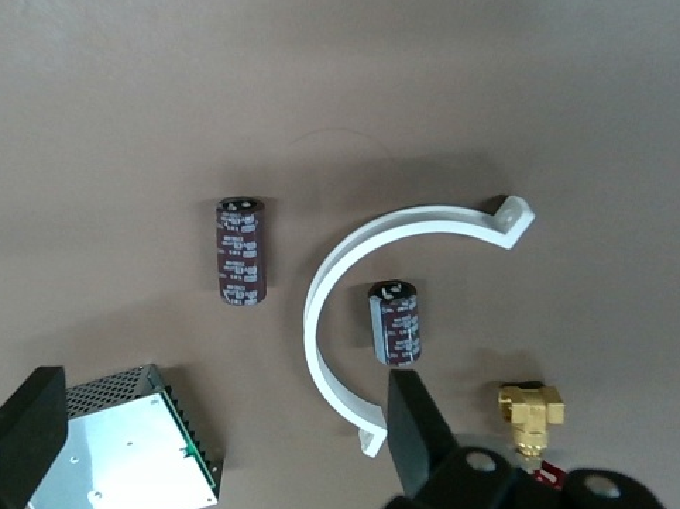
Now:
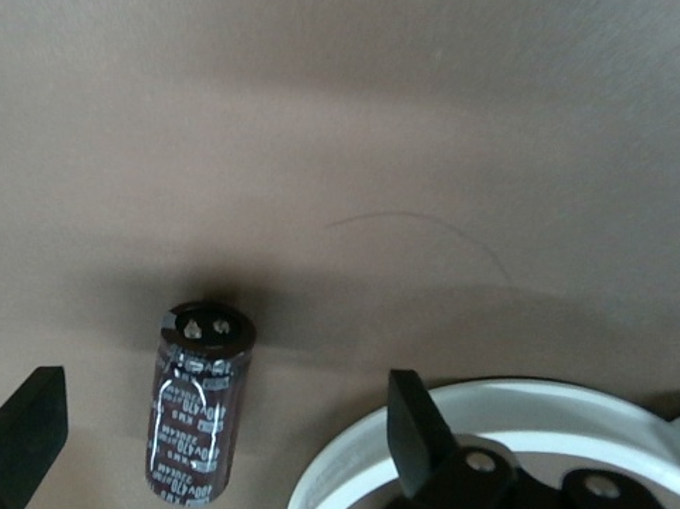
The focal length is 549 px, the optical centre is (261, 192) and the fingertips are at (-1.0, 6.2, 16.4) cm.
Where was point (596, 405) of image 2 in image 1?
[449, 211]
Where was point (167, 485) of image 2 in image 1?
[233, 295]
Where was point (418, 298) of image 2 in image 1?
[345, 173]
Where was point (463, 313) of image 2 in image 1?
[370, 177]
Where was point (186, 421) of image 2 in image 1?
[237, 254]
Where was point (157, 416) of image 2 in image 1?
[222, 257]
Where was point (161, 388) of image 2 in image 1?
[221, 241]
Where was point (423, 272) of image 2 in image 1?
[346, 159]
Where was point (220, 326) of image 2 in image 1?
[245, 204]
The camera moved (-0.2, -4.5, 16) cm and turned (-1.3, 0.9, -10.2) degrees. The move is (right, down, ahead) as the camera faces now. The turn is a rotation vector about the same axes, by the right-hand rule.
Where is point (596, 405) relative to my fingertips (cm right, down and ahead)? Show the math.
Match in image 1: (449, 211)
Lens distortion: small
Without the rotation = (449, 211) rotated by (1.3, -0.9, 10.2) degrees = (434, 231)
Parallax in y = 231 − 405 = -174 px
Pixels from centre = 231 − 192 = 39 px
Depth = (focal length × move down − pixels from centre × move ahead) / parallax = (549 × (-4.5) − 39 × 16) / (-174) = (-2470.5 − 624) / (-174) = -3094.5 / (-174) = 17.8 cm
Right of the camera ≈ 11.0 cm
Down from the camera ≈ 7.0 cm
From the fingertips = (right, down, depth) − fingertips = (11.0, 7.0, 17.8) − (-1.0, 6.2, 16.4) = (12.0, 0.8, 1.4) cm
Between the fingers? no
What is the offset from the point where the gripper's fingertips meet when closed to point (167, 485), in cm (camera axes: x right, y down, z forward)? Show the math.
Match in image 1: (233, 295)
Lens distortion: small
Without the rotation = (233, 295) rotated by (1.3, -0.9, 10.2) degrees = (208, 275)
Parallax in y = 275 − 485 = -210 px
Pixels from centre = 275 − 192 = 83 px
Depth = (focal length × move down − pixels from centre × move ahead) / parallax = (549 × (-4.5) − 83 × 16) / (-210) = (-2470.5 − 1328) / (-210) = -3798.5 / (-210) = 18.1 cm
Right of the camera = (x − centre x) × depth / focal length = (167 − 261) × 18.1 / 549 = -3.1 cm
Down from the camera = (y − centre y) × depth / focal length = (485 − 192) × 18.1 / 549 = 9.7 cm
From the fingertips = (right, down, depth) − fingertips = (-3.1, 9.7, 18.1) − (-1.0, 6.2, 16.4) = (-2.1, 3.5, 1.7) cm
Between the fingers? no
